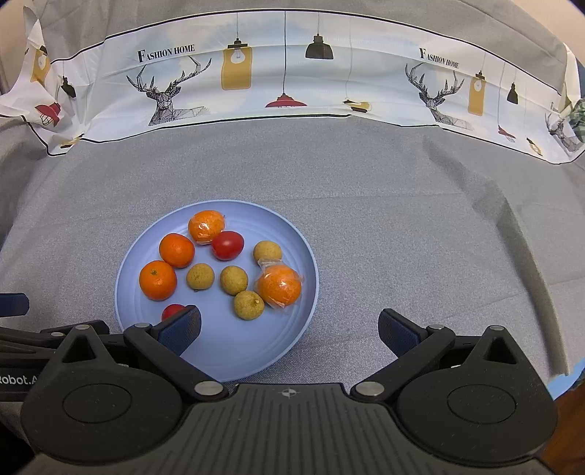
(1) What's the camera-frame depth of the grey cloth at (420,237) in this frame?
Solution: approximately 31.7 cm
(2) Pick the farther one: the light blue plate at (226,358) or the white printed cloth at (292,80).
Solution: the white printed cloth
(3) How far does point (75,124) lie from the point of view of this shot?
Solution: approximately 45.7 cm
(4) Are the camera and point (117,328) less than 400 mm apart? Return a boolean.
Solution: true
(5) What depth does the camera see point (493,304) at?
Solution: approximately 25.8 cm
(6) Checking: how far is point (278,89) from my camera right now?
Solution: approximately 50.8 cm
